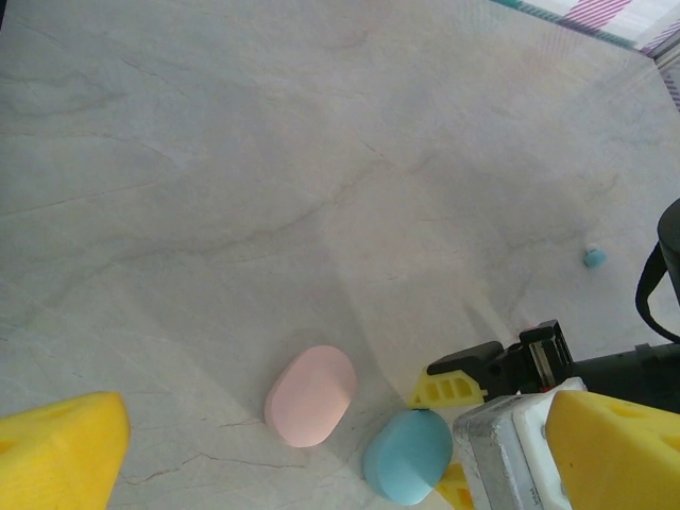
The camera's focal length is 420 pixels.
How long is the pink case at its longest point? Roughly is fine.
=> 6 cm
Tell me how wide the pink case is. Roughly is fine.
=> 4 cm
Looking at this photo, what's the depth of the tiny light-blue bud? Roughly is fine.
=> 41 cm
